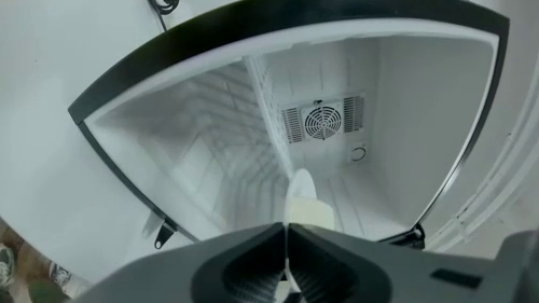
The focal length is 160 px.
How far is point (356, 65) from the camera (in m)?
0.282
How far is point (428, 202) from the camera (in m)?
0.222
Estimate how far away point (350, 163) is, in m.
0.436
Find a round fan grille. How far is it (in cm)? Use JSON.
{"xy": [323, 122], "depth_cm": 34.0}
